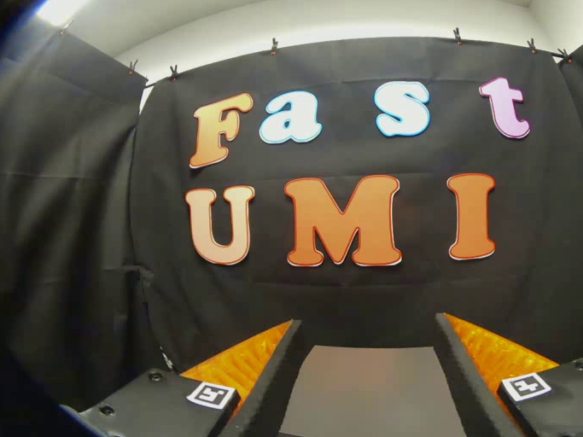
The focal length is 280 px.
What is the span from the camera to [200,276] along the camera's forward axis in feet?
3.568

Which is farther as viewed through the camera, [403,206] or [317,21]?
[317,21]

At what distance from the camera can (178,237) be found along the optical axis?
1.128m

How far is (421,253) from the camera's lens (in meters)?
0.804

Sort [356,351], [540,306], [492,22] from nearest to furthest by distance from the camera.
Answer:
[356,351] → [540,306] → [492,22]

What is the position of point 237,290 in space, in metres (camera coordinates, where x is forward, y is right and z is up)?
(1.021, -0.220, -0.314)

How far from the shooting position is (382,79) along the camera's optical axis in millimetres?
892

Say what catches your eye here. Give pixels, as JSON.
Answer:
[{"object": "washing machine", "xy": [371, 392]}]

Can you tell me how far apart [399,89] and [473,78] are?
330mm

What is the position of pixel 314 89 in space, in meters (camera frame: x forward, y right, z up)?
(0.972, 0.062, 0.579)

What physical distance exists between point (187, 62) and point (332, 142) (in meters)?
1.186

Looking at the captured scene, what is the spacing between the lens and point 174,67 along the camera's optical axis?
4.398 feet

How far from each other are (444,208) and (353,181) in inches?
12.53

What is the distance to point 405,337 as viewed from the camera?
809mm

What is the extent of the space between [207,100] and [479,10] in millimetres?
1639

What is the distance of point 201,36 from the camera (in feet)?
4.379

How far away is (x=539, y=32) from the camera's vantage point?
0.713 metres

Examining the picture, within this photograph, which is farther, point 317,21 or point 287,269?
point 317,21
